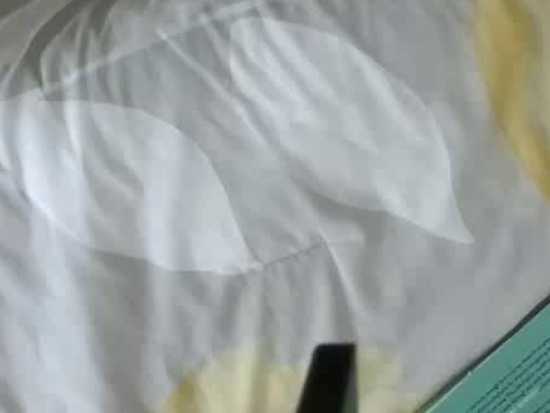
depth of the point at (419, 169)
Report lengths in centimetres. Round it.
55 centimetres
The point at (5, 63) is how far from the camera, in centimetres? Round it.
57 centimetres
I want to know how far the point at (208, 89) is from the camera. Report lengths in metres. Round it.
0.55 metres
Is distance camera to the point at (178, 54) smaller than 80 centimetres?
yes
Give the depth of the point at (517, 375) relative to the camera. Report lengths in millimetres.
570 millimetres
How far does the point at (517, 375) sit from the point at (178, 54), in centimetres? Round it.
29 centimetres
